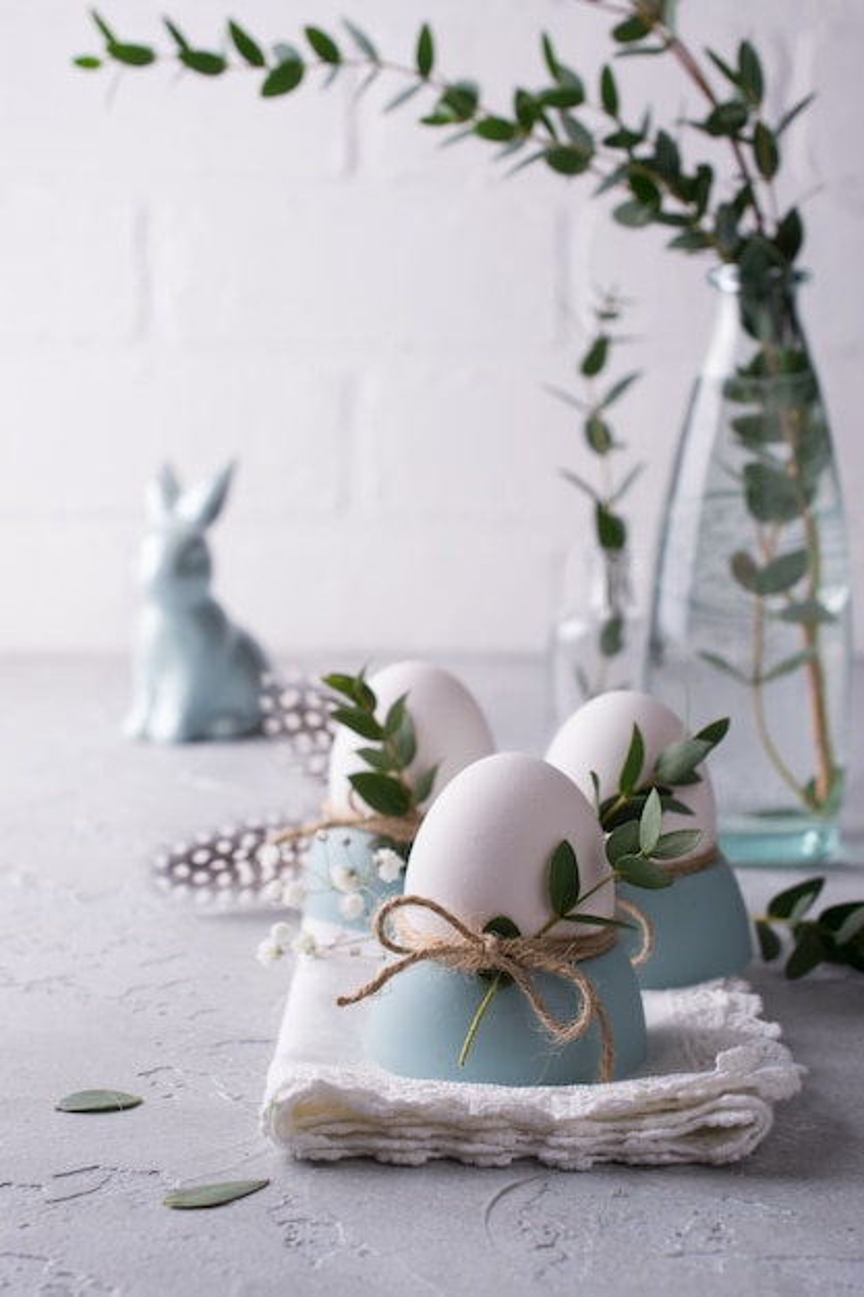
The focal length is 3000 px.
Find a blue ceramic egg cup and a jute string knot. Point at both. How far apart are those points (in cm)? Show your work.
Blue ceramic egg cup: at (506, 1026), depth ~ 70.1 cm
Jute string knot: at (498, 962), depth ~ 69.6 cm
Gap in the image plane ~ 1.6 cm
Depth gap = 70.1 - 69.6 = 0.5 cm
Distance = sqrt(gap in the image plane**2 + depth gap**2) = sqrt(1.6**2 + 0.5**2) = 1.7 cm
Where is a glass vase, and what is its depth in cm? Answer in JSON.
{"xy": [759, 581], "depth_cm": 90.4}
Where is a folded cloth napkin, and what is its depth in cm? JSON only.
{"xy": [512, 1123], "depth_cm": 68.6}
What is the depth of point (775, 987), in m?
0.810
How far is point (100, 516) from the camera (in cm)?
133.1
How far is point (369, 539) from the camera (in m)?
1.323
